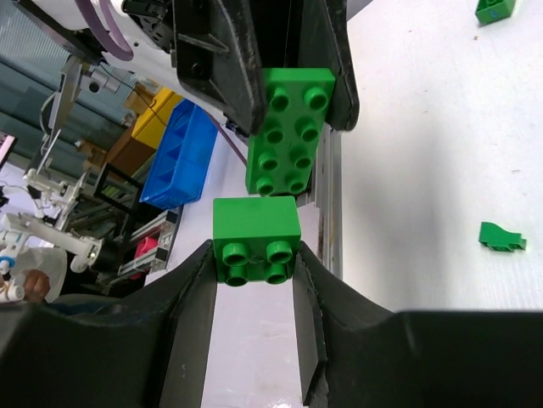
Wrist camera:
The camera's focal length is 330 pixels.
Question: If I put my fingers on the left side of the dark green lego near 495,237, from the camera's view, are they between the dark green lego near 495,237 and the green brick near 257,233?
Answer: Yes

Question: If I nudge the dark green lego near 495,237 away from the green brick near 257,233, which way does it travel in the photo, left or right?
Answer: Right

